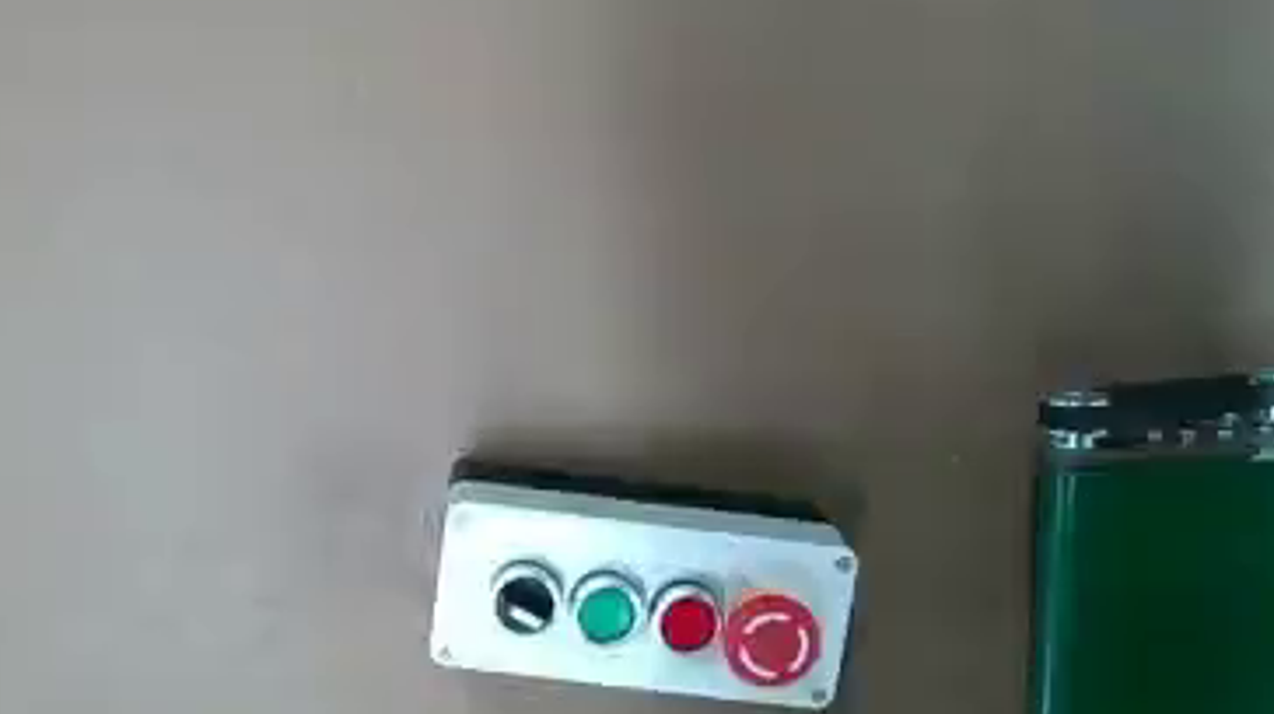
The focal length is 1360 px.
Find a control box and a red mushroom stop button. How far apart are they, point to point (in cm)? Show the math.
Control box: pixel (572, 579), depth ≈ 55.4 cm
Red mushroom stop button: pixel (768, 631), depth ≈ 54.1 cm
Difference across the image ≈ 7.9 cm
Depth difference = 55.4 - 54.1 = 1.3 cm
Straight-line distance = √(difference across the image² + depth difference²) = √(7.9² + 1.3²) = 8.0 cm
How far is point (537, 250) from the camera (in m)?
0.60
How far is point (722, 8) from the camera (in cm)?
58.5
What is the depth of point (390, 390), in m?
0.61
